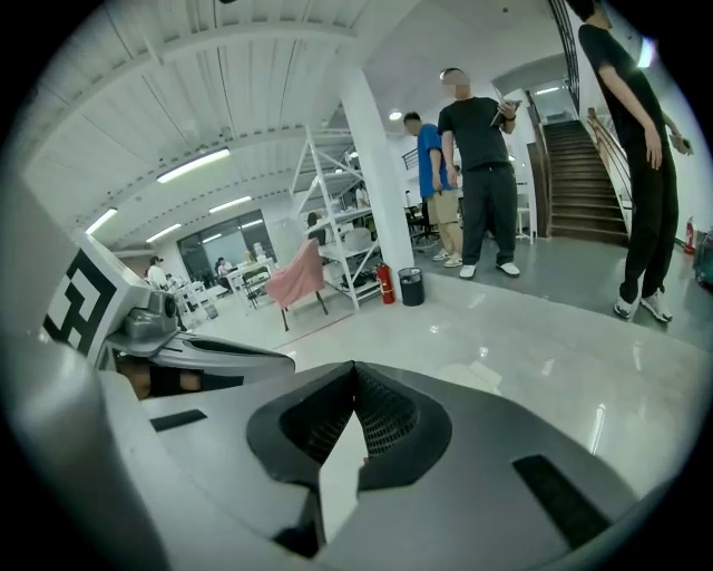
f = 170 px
Compute the depth of the point at (417, 332) in camera coordinates. Use m.
=> 1.21 m
Calculate the distance from the point at (337, 152) to the point at (283, 337). Use m.
=> 2.20 m
Camera-to-point at (283, 337) range? Use m.
=> 1.59 m
What is the distance between the point at (437, 138) and the point at (417, 332), measured point to point? Use m.
=> 1.68 m
Please tell me the depth of the point at (446, 156) as seen from the camera. Use m.
=> 1.03 m
nearer the camera? the point at (402, 232) or the point at (513, 258)
=> the point at (513, 258)
